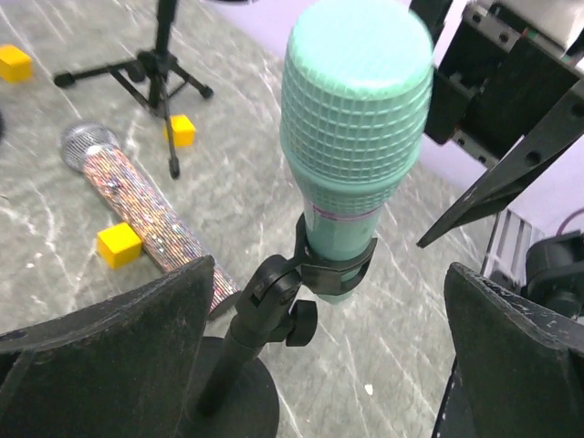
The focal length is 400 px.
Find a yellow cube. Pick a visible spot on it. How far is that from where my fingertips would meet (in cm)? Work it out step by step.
Where the fingertips would meet: at (328, 267), depth ≈ 14.9 cm
Yellow cube: at (119, 244), depth ≈ 32.8 cm
Forward = object depth − fingertip depth = 32.8 − 14.9 = 17.9 cm
Right of the fingertips ≈ -18.3 cm
Down from the fingertips ≈ 0.2 cm
Total distance = √(forward² + right² + down²) = √(17.9² + (-18.3)² + 0.2²) = 25.6 cm
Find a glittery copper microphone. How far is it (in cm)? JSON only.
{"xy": [91, 152], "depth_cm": 35.7}
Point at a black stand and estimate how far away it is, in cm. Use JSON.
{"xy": [153, 63], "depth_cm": 42.8}
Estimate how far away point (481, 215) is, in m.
0.257
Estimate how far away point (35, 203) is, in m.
0.345
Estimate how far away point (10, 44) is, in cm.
45.2
